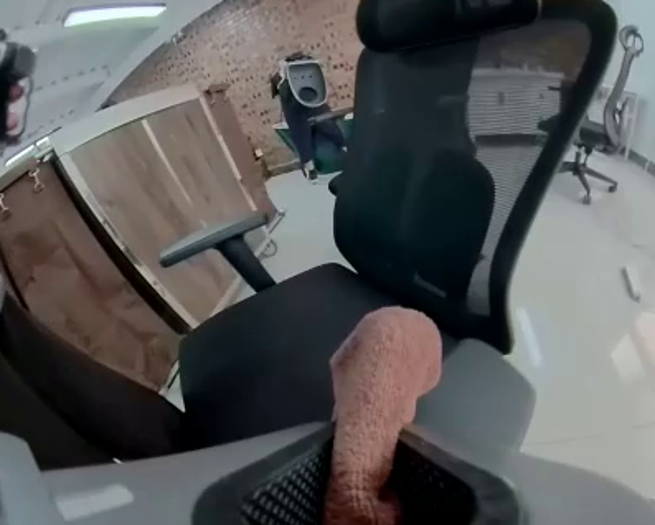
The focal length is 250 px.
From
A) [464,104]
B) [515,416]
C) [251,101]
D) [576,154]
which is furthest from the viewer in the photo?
[251,101]

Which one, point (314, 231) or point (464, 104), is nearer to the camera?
point (464, 104)

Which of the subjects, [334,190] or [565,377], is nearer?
[565,377]

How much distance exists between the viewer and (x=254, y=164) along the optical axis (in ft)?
4.978

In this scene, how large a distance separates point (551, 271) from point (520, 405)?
121.0cm

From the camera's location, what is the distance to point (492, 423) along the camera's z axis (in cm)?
10.7

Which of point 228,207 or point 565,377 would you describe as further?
point 228,207

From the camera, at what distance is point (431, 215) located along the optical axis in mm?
394

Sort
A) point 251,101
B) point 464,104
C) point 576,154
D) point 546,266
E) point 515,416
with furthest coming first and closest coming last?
point 251,101, point 576,154, point 546,266, point 464,104, point 515,416

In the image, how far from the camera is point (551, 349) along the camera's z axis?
63.8 centimetres

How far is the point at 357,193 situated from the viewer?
1.816 ft

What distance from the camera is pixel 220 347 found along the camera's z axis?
19.07 inches

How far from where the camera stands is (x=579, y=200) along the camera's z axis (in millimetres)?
1204

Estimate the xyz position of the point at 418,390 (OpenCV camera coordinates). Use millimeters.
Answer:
(37, 53, 89)

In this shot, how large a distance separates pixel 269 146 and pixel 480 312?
3.650 m

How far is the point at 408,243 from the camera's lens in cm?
45.0

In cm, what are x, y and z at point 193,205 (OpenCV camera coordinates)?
(-59.9, -26.3, 108.0)

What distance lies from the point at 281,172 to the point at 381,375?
3853 mm

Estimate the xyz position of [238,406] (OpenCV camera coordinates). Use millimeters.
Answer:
(-155, 234, 367)

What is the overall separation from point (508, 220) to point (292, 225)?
6.092 ft

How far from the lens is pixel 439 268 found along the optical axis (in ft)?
1.295

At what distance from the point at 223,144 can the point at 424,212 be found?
1220mm

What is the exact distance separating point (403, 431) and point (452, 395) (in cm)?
7.5
